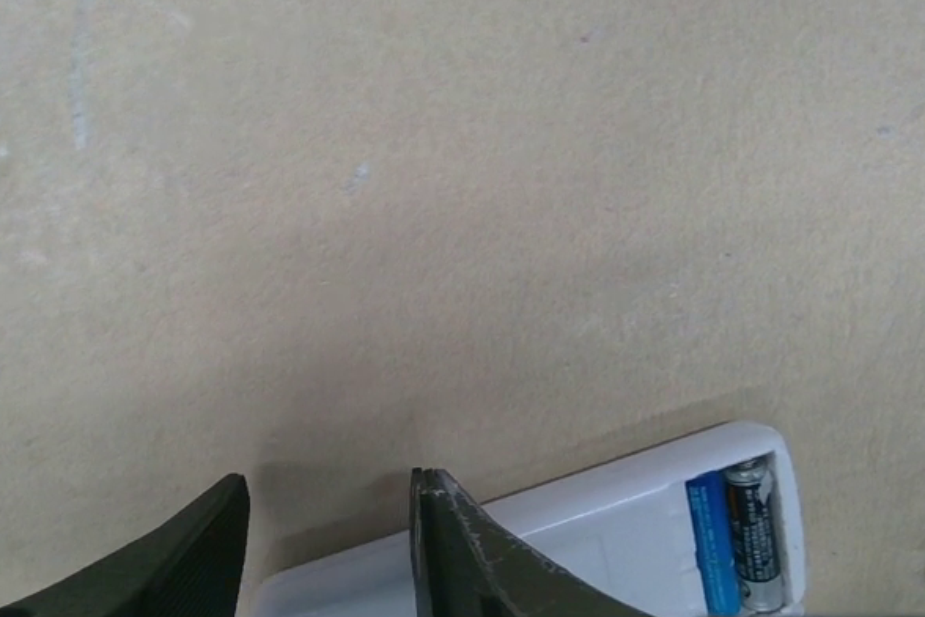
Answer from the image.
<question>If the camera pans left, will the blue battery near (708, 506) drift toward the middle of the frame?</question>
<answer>no</answer>
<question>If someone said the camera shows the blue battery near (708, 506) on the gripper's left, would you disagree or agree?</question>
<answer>disagree</answer>
